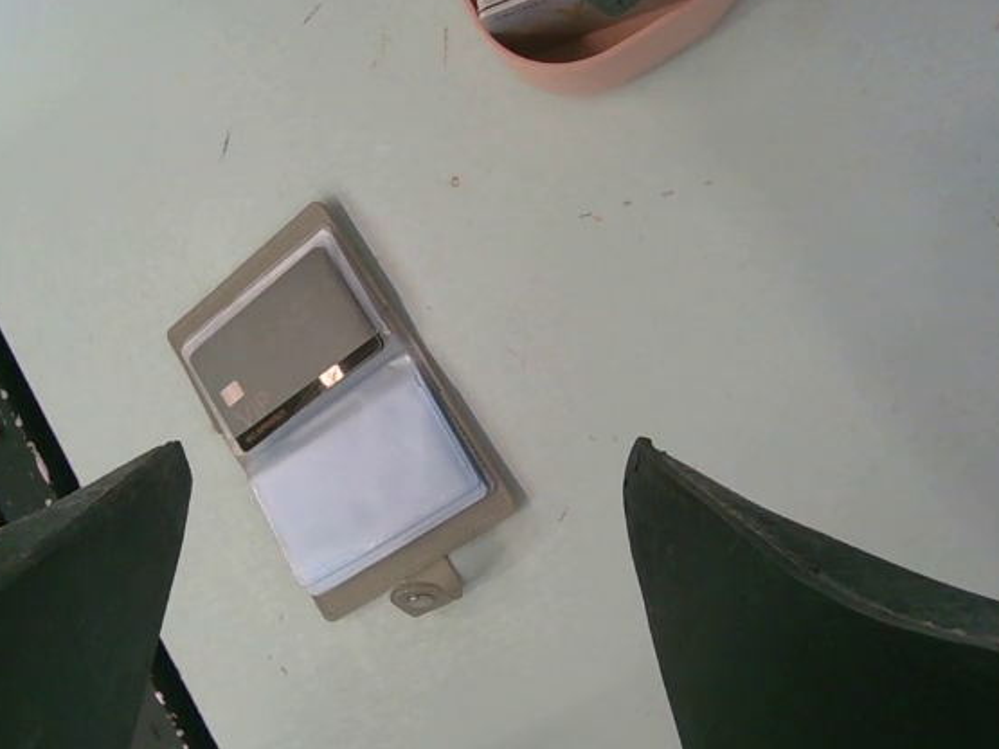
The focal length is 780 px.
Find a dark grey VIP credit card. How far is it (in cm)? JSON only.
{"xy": [296, 339], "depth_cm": 34.1}
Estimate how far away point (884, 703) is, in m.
0.07
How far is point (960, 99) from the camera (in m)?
0.26
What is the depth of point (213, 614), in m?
0.38
